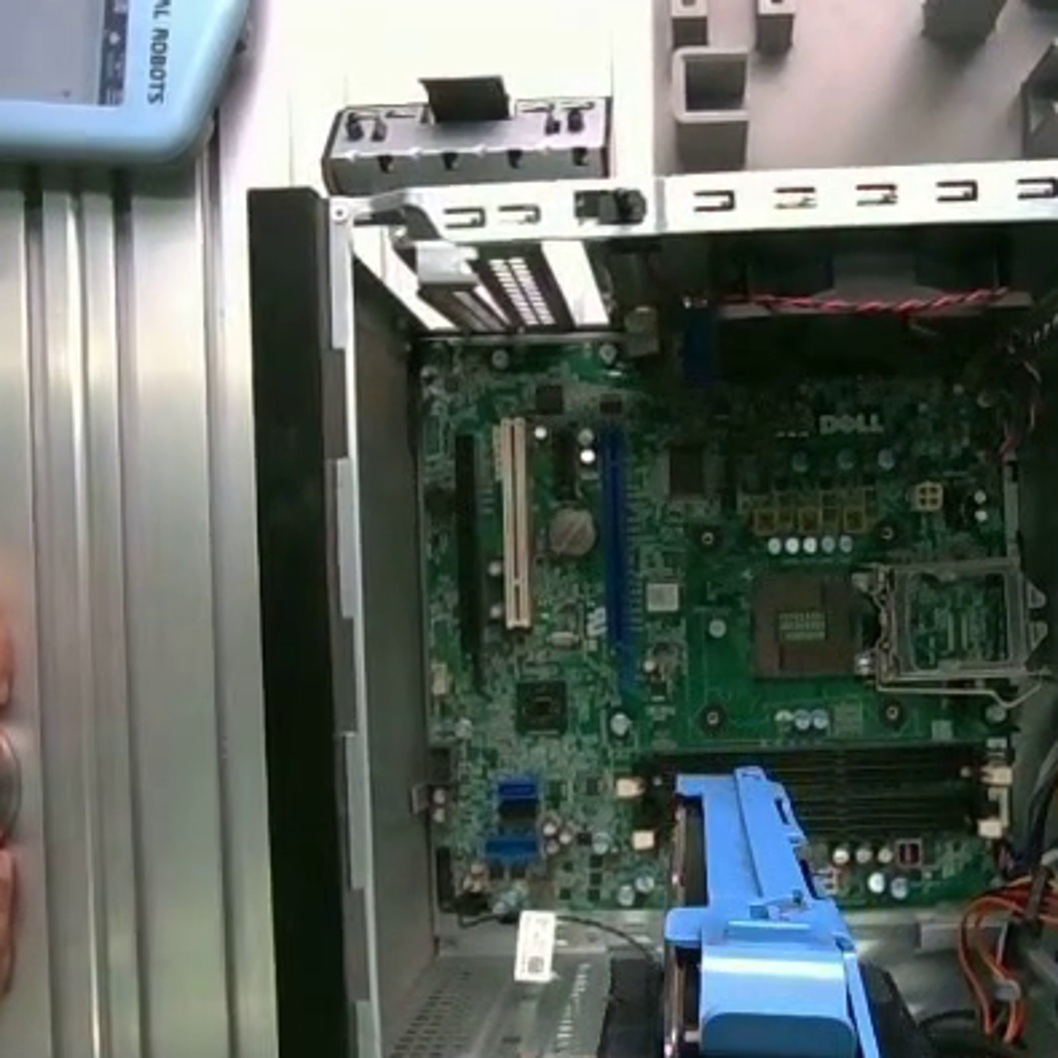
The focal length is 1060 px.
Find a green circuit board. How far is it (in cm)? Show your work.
Location: (689, 574)
Edge pixels: (429, 627), (1015, 622)
Apparent size = √((1015 − 429)² + (627 − 622)²) = 586 px
Physical size ≈ 24.2 cm
Depth = focal length × physical size ÷ apparent size = 1060 × 24.2 ÷ 586 = 43.8 cm
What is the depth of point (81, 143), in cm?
43.3
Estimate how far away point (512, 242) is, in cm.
31.6
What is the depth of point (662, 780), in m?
0.44
